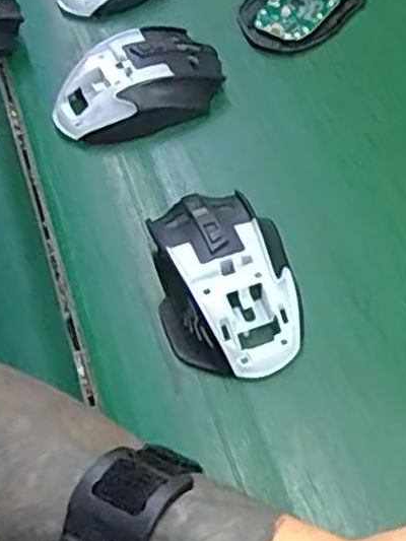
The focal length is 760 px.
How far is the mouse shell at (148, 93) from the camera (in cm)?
51.2
